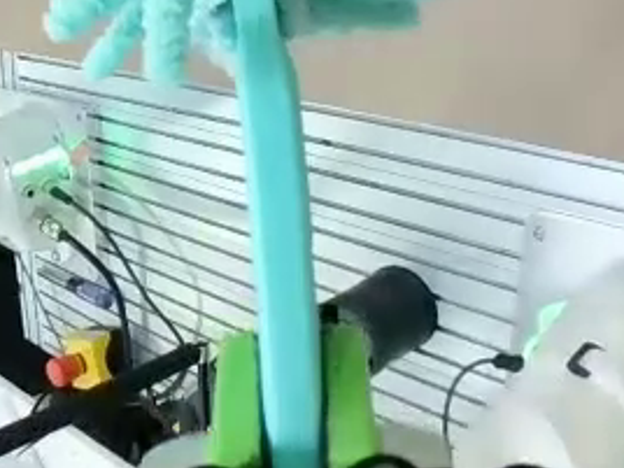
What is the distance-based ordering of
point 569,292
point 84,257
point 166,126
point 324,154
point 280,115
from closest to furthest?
point 280,115 < point 569,292 < point 324,154 < point 166,126 < point 84,257

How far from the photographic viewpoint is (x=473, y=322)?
73.0 cm

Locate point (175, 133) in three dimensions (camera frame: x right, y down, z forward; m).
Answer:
(-0.150, -0.111, 0.916)

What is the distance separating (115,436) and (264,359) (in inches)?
40.57

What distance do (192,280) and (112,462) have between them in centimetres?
25.3

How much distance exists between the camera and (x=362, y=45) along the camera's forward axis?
55.1 centimetres

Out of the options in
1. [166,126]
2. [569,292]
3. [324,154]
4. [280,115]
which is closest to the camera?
[280,115]

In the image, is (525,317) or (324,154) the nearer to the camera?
(525,317)

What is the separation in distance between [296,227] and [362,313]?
602 millimetres

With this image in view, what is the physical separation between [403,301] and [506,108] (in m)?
0.273

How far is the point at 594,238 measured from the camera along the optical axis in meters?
0.627

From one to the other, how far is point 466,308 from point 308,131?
0.225 metres

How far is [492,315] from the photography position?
71.4cm

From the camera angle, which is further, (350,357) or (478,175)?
(478,175)

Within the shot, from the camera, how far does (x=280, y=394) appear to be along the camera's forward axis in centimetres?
12.4

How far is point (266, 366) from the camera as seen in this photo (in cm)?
12.4

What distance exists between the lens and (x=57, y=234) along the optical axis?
1012mm

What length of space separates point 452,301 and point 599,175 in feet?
0.622

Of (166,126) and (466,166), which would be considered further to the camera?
(166,126)

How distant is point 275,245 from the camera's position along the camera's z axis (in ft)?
0.405

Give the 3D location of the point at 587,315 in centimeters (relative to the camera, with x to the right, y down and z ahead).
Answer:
(19.0, 5.8, 55.6)

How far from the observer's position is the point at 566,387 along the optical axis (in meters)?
0.477

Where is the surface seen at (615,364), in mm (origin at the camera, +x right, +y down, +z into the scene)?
(186, 81, 488)
